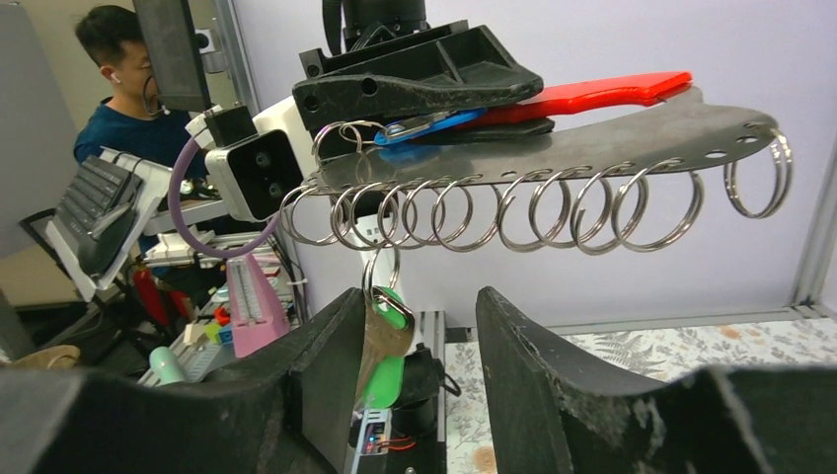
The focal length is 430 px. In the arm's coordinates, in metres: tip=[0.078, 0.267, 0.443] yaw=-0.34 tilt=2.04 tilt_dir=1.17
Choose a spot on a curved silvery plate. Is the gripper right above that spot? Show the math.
Curved silvery plate: at (563, 148)
Where the gripper would land: (420, 294)
Error right in the picture: about 0.048 m
Error up in the picture: about -0.003 m
Picture right, in the arm's axes = (cos(yaw), sin(yaw)) = (cos(-0.34), sin(-0.34)) = (0.943, -0.333)
Picture up, in the arm's axes = (-sin(yaw), cos(yaw)) = (0.333, 0.943)
Move = error right * picture right + error up * picture up = 0.048 * (0.943, -0.333) + (-0.003) * (0.333, 0.943) = (0.044, -0.019) m
New position = tip + move = (0.078, 0.267) + (0.044, -0.019) = (0.122, 0.248) m
Distance to move = sqrt(0.044^2 + (-0.019)^2) = 0.048 m
Lined up (within 0.02 m)? 0.048 >= 0.02, so no
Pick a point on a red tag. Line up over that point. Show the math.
Red tag: at (592, 94)
Where the gripper would land: (420, 294)
Error right in the picture: about 0.069 m
Error up in the picture: about 0.031 m
Picture right, in the arm's axes = (cos(yaw), sin(yaw)) = (cos(-0.34), sin(-0.34)) = (0.943, -0.333)
Picture up, in the arm's axes = (-sin(yaw), cos(yaw)) = (0.333, 0.943)
Move = error right * picture right + error up * picture up = 0.069 * (0.943, -0.333) + 0.031 * (0.333, 0.943) = (0.075, 0.006) m
New position = tip + move = (0.078, 0.267) + (0.075, 0.006) = (0.153, 0.273) m
Distance to move = sqrt(0.075^2 + 0.006^2) = 0.075 m
Lined up before moving (within 0.02 m)? 0.075 >= 0.02, so no
